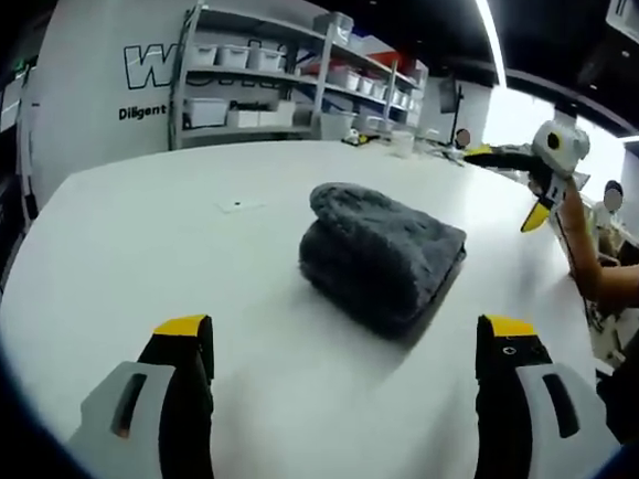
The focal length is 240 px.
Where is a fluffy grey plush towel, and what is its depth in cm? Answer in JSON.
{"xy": [381, 256], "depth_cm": 16.7}
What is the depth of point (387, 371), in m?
0.147
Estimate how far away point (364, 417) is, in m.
0.110
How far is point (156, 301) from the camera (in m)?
0.154
